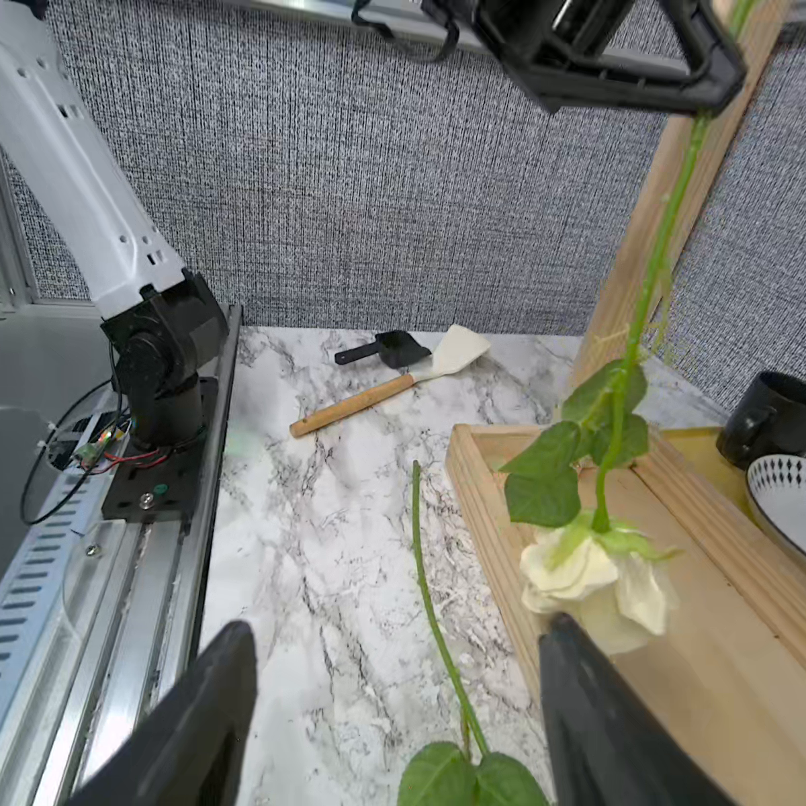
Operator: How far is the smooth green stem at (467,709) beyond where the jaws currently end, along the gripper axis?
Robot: 4.5 inches.
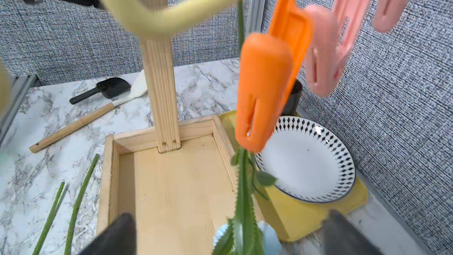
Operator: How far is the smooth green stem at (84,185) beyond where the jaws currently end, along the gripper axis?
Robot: 9.3 inches.
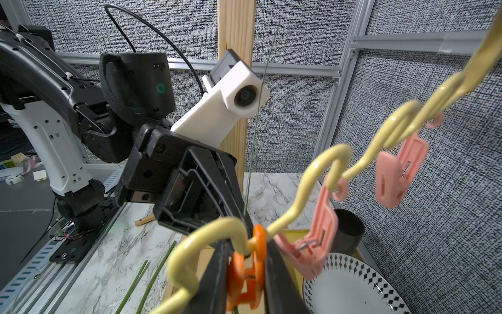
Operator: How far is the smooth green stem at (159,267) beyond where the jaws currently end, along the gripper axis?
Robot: 7.9 inches.
